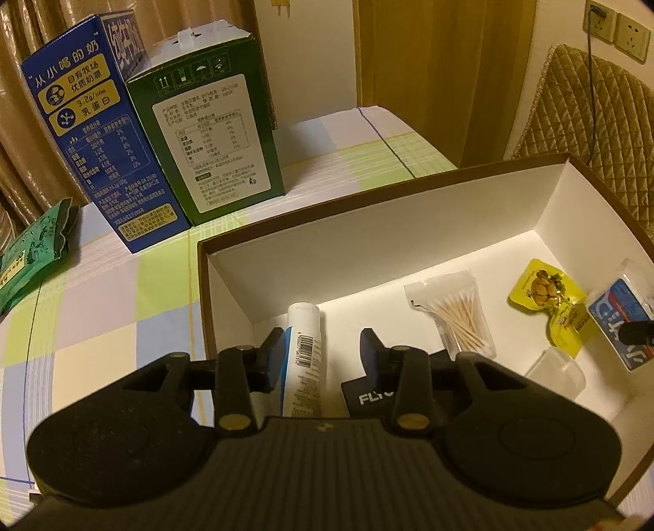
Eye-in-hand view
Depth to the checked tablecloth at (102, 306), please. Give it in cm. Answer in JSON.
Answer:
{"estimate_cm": 29.1}
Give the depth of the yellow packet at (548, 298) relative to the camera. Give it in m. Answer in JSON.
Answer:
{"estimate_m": 0.231}
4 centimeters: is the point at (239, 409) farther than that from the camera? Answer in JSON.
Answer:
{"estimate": true}
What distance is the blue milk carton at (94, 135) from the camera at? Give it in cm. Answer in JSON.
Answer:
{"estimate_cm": 21.1}
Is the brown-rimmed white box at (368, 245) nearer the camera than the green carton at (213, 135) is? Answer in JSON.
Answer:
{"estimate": true}
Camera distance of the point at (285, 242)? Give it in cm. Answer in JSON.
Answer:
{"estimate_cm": 20.0}
